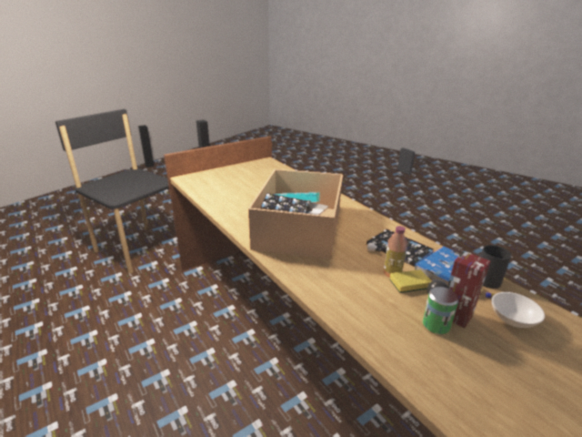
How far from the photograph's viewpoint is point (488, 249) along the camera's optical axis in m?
1.210

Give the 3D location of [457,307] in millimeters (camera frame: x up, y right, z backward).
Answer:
(-244, 460, -1020)

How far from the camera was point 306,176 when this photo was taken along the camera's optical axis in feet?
5.297

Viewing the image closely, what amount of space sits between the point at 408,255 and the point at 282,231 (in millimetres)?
460

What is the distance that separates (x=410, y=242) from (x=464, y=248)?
1.335 m

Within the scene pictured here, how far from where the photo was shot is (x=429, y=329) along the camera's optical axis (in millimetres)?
1011

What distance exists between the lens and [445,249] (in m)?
1.341

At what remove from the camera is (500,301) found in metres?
1.100

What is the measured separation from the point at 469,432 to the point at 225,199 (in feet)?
4.279

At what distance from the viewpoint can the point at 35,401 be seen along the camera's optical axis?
4.845ft

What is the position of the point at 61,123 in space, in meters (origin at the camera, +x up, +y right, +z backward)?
(0.523, -1.264, -2.036)

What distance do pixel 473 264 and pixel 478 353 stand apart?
0.749ft

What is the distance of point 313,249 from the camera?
1314 millimetres

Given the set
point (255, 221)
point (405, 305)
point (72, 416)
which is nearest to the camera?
point (405, 305)

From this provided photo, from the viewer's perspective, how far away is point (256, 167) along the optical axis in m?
2.138

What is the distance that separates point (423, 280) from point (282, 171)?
76.0cm

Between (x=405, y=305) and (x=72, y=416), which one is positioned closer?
(x=405, y=305)

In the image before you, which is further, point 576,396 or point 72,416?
point 72,416

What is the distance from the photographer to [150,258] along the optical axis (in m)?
2.368

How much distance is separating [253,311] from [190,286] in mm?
430

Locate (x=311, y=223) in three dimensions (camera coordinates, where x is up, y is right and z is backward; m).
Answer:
(-0.017, 0.070, -1.266)

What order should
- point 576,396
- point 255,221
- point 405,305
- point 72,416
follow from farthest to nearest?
point 72,416 → point 255,221 → point 405,305 → point 576,396

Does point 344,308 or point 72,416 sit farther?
point 72,416
